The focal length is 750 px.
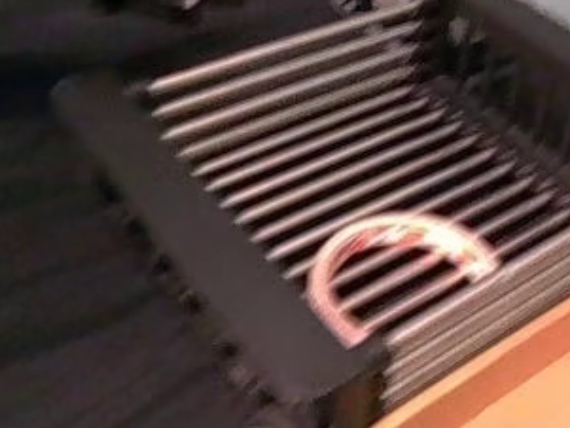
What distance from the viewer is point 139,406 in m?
0.337

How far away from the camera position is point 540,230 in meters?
0.390

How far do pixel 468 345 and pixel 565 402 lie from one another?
0.227 feet

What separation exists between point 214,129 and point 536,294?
20.2 centimetres

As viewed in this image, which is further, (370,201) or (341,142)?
(341,142)

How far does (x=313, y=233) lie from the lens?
15.34 inches

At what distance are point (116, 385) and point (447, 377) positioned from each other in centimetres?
15.0

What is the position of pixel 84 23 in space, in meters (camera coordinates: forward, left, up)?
(0.588, 0.148, 0.143)

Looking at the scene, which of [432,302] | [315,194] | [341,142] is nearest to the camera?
[432,302]

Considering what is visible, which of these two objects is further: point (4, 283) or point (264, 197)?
point (264, 197)

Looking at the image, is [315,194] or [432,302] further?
[315,194]

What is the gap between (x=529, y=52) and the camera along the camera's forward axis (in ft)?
1.338

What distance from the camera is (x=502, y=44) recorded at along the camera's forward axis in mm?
426

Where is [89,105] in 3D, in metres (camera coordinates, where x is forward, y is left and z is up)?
(0.357, 0.087, 0.050)

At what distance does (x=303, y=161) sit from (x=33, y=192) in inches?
6.04

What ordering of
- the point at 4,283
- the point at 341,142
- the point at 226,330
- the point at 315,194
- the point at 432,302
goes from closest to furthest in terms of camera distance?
1. the point at 226,330
2. the point at 432,302
3. the point at 4,283
4. the point at 315,194
5. the point at 341,142

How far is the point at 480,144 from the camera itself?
44.9cm

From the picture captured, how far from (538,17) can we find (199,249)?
248 mm

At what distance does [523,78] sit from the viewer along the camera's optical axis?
425 millimetres

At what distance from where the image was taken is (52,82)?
0.530m

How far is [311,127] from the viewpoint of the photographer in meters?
0.459

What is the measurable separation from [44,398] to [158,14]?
0.193 metres

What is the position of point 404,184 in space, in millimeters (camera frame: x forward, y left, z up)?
(429, -70, 17)
